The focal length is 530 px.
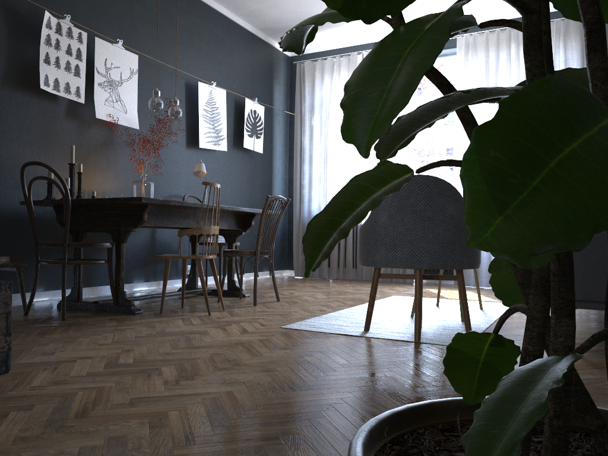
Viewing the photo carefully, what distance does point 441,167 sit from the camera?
242 inches

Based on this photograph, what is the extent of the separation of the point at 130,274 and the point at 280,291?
1.36 meters

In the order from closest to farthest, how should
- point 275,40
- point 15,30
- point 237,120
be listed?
point 15,30
point 237,120
point 275,40

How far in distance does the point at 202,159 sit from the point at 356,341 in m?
3.48

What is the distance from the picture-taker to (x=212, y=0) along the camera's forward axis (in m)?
5.55

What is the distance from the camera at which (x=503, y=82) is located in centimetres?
565

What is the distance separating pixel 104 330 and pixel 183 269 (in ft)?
3.09

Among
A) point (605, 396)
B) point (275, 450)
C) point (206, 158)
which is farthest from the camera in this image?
point (206, 158)

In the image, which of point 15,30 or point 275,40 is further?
point 275,40

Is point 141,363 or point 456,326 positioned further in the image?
point 456,326

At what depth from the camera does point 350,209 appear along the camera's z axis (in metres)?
0.58

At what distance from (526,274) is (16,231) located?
3.88 m

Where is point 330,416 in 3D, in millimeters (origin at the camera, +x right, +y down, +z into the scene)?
(73, 500, 1463)

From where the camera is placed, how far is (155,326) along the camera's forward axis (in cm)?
288

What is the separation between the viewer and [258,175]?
6441 mm

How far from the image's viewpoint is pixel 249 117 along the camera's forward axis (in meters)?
6.06

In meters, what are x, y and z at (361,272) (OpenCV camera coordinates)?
(0.69, 0.44, 6.37)

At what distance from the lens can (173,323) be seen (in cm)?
299

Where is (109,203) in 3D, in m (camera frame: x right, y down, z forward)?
(-1.22, -0.20, 3.29)

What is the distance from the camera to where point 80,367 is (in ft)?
6.46

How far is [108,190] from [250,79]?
8.43 ft

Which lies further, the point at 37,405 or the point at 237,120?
the point at 237,120

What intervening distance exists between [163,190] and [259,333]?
2.68 metres
